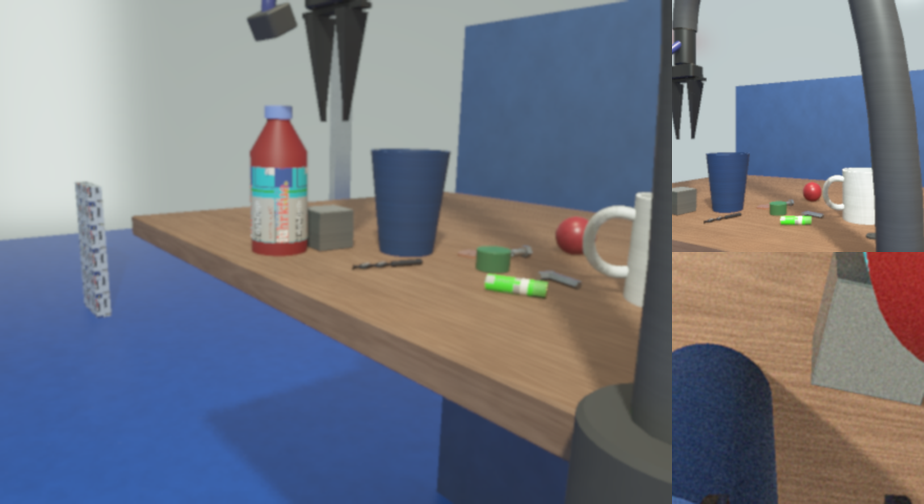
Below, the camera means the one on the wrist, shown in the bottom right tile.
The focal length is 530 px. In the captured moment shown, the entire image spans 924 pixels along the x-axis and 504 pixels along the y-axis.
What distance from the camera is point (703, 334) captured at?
0.243 m

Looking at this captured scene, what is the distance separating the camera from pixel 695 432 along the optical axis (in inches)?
6.80

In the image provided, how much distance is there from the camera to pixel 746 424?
0.196 meters

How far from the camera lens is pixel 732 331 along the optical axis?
24.1 cm

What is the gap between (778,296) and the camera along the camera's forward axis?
0.232 meters
